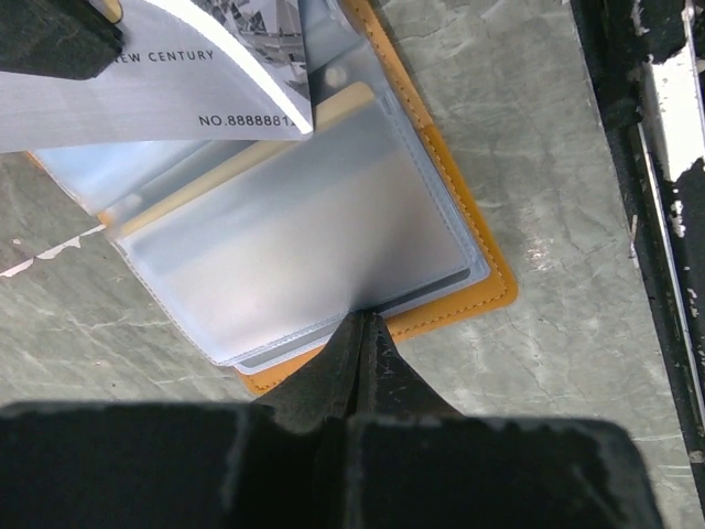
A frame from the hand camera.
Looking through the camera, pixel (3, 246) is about 0.18m away.
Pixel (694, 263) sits 0.12m from the camera.
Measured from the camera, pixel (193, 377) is 0.20m away.
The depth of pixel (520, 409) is 0.17m.
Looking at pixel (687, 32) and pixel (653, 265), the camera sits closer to pixel (687, 32).
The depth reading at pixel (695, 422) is 0.15m.
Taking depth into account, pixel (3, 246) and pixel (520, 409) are 0.20m apart.
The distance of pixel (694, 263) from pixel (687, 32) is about 0.06m.
